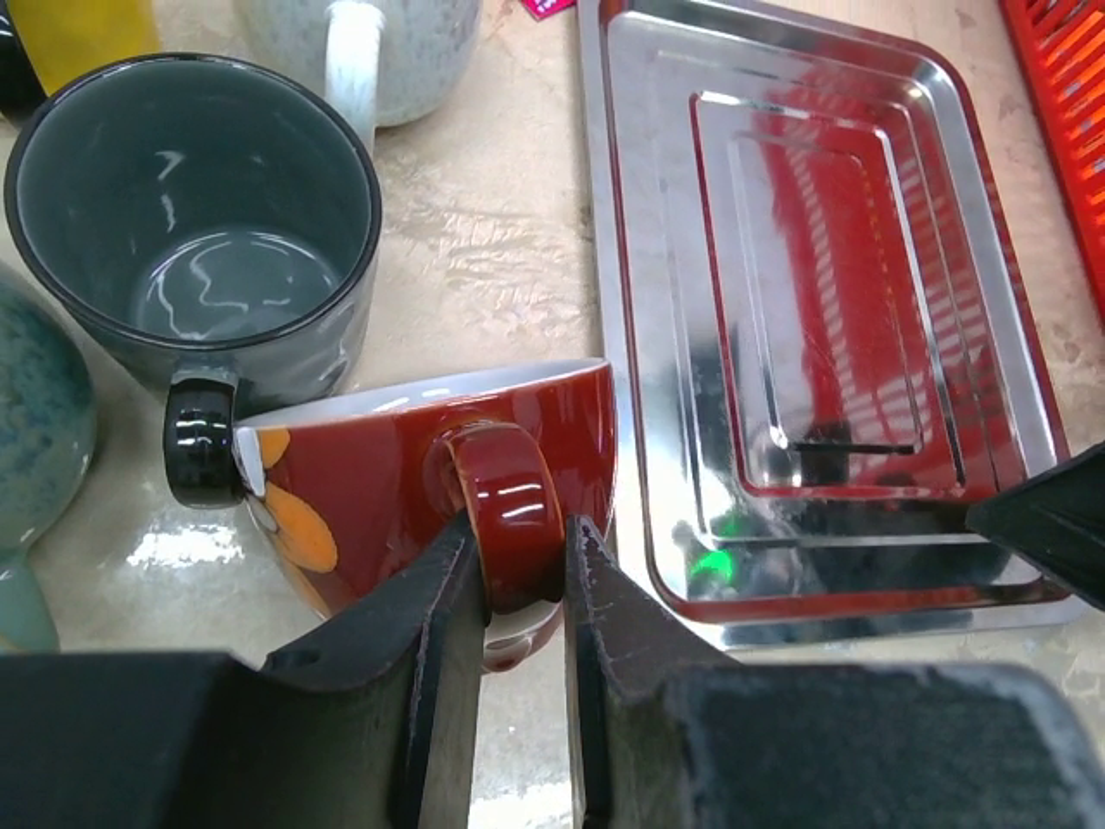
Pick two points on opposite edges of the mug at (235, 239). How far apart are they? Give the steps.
True span ≈ 8.7 cm
Endpoints: (90, 333), (367, 155)
Apparent span = √((367 − 90)² + (333 − 155)²) = 329 px
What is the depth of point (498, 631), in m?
0.132
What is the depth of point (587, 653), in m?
0.081
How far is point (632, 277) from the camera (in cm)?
31.1
